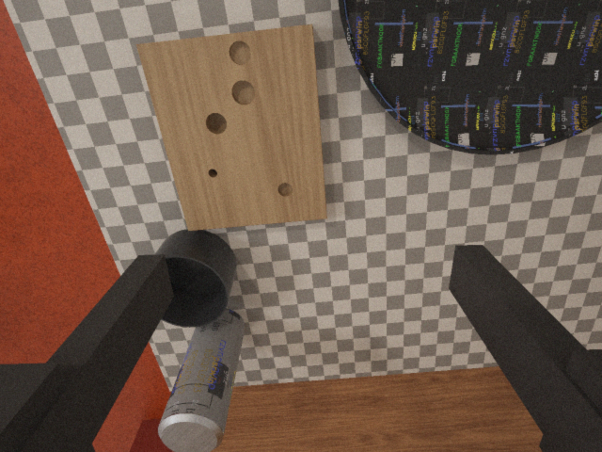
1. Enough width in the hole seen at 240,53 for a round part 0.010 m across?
yes
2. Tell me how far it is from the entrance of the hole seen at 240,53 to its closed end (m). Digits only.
0.005
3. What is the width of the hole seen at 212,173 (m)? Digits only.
0.008
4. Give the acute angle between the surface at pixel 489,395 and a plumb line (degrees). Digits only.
0
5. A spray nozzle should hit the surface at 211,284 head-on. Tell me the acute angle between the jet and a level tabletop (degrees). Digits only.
90
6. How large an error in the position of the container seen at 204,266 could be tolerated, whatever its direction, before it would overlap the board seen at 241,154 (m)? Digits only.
0.007
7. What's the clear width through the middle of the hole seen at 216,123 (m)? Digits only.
0.017
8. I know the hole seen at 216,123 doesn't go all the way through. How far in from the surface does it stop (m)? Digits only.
0.013
